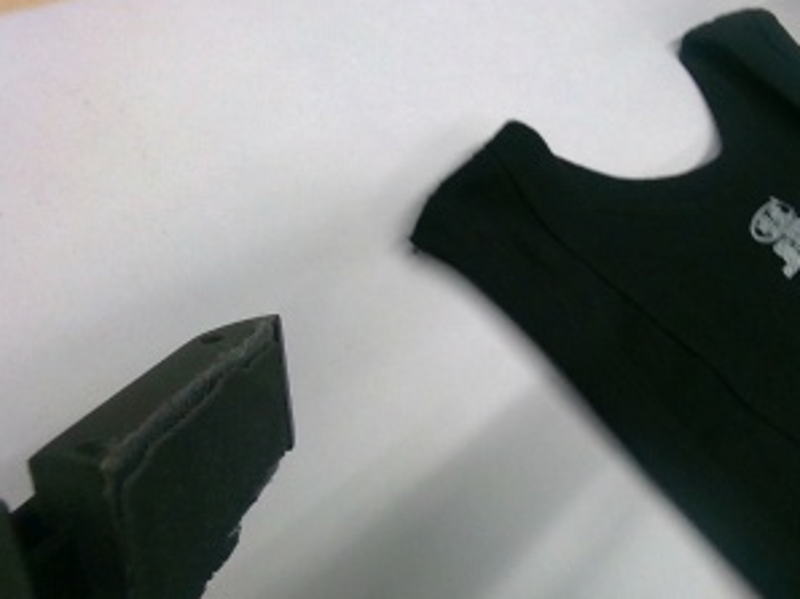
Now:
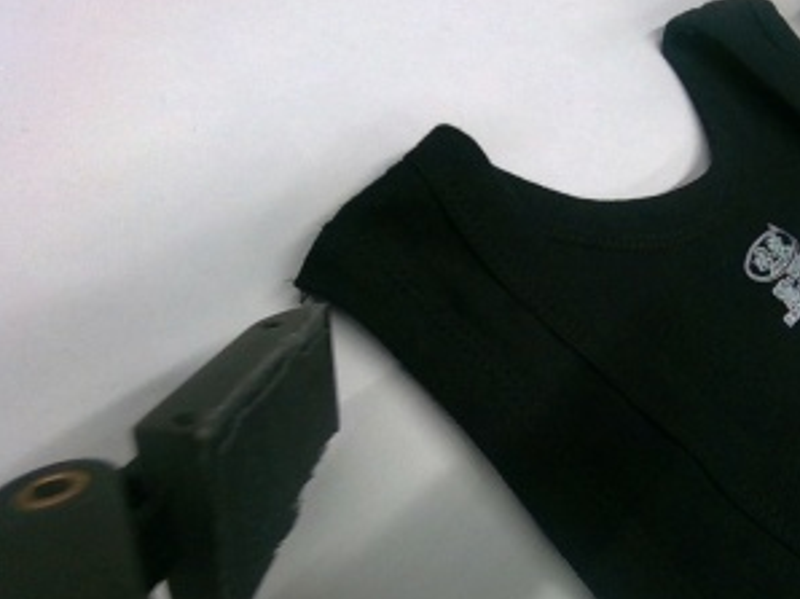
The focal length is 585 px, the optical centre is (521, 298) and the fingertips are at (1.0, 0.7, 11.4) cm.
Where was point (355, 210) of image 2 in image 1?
[451, 186]
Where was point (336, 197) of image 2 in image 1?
[433, 176]
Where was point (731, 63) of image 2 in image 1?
[740, 69]
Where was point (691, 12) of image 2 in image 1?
[704, 26]
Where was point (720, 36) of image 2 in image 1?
[731, 46]
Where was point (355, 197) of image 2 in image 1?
[451, 176]
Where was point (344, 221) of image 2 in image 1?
[443, 194]
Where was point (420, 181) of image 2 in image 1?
[498, 164]
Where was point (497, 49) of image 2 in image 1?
[546, 60]
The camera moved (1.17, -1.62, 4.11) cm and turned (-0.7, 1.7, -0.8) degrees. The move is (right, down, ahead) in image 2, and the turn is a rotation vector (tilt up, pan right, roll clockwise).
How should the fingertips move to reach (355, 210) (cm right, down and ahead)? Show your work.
Match in image 1: (451, 186)
Lens distortion: small
With the camera's turn undone = (451, 186) rotated by (0.7, -1.7, 0.8) degrees = (435, 177)
Shift in x = 435 - 355 = 80 px
Pixels from centre = 435 - 521 = -86 px
Depth = (focal length * move right - pixels from centre * move ahead) / shift = (585 * 1.17 - (-86) * 4.11) / 80 = (684.45 - (-353.46)) / 80 = 1037.91 / 80 = 13.0 cm
Right of the camera = (x - centre x) * depth / focal length = (355 - 521) * 13.0 / 585 = -3.7 cm
Down from the camera = (y - centre y) * depth / focal length = (210 - 298) * 13.0 / 585 = -2.0 cm
Offset = (right, down, depth) - fingertips = (-3.7, -2.0, 13.0) - (1.0, 0.7, 11.4) = (-4.7, -2.7, 1.6) cm
If I closed now, would that point be between the fingertips? no
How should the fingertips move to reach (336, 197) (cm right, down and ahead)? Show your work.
Match in image 1: (433, 176)
Lens distortion: small
With the camera's turn undone = (433, 176) rotated by (0.7, -1.7, 0.8) degrees = (417, 167)
Shift in x = 417 - 336 = 81 px
Pixels from centre = 417 - 521 = -104 px
Depth = (focal length * move right - pixels from centre * move ahead) / shift = (585 * 1.17 - (-104) * 4.11) / 81 = (684.45 - (-427.44)) / 81 = 1111.89 / 81 = 13.7 cm
Right of the camera = (x - centre x) * depth / focal length = (336 - 521) * 13.7 / 585 = -4.3 cm
Down from the camera = (y - centre y) * depth / focal length = (197 - 298) * 13.7 / 585 = -2.4 cm
Offset = (right, down, depth) - fingertips = (-4.3, -2.4, 13.7) - (1.0, 0.7, 11.4) = (-5.3, -3.1, 2.3) cm
If I closed now, would that point be between the fingertips? no
